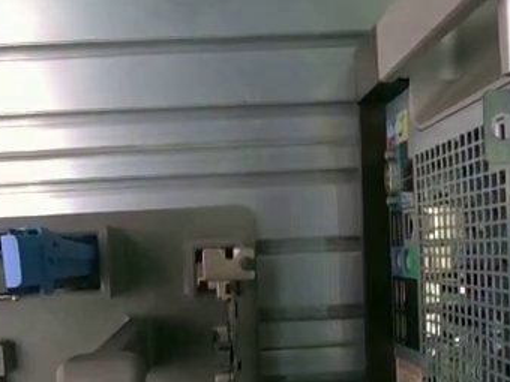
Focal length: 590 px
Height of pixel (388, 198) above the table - 2.6 centimeters
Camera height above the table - 34.7 centimeters
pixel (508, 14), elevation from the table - 16.0 centimeters
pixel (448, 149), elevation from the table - 9.6 centimeters
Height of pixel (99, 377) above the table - 14.7 centimeters
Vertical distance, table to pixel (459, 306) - 10.1 centimeters
